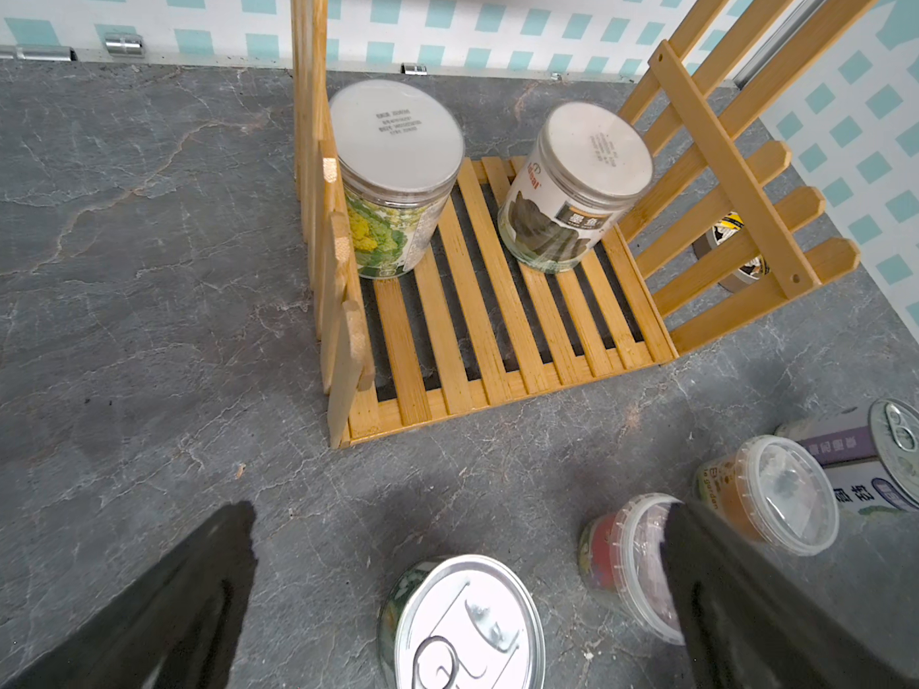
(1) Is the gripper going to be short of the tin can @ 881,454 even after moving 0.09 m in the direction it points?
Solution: yep
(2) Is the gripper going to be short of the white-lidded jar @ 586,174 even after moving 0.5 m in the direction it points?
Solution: nope
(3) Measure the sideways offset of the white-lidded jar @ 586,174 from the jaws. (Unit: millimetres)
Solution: right by 89 mm
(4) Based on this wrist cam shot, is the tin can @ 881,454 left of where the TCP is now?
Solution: nope
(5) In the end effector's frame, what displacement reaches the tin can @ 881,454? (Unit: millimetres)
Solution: right by 302 mm, down by 156 mm and forward by 165 mm
